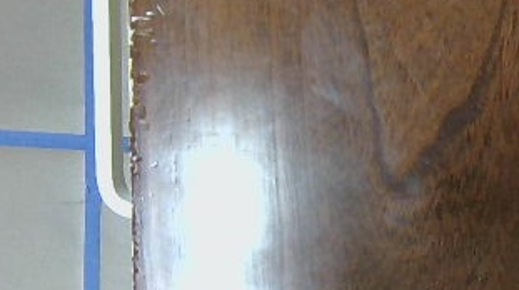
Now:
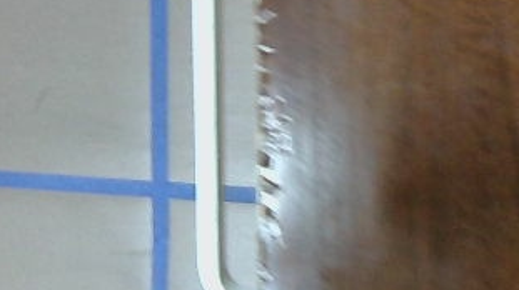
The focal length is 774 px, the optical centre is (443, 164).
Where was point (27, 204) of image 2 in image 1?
out of view
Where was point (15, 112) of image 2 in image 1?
out of view
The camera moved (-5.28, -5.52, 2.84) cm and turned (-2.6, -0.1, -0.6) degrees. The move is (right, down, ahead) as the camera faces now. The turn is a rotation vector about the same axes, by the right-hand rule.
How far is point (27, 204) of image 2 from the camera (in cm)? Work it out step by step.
In image 1: out of view, so can't triangulate
Depth by eye ≈ 47.1 cm
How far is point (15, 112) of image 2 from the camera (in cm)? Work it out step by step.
In image 1: out of view, so can't triangulate
Depth by eye ≈ 46.2 cm
